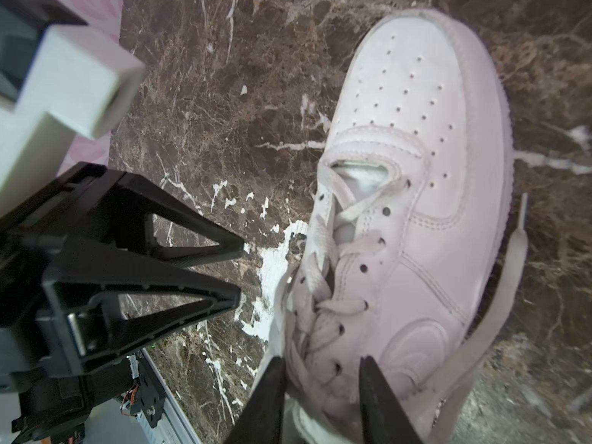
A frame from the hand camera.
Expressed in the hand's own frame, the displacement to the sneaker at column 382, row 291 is 0.027 meters right, 0.015 meters up and 0.023 meters forward.
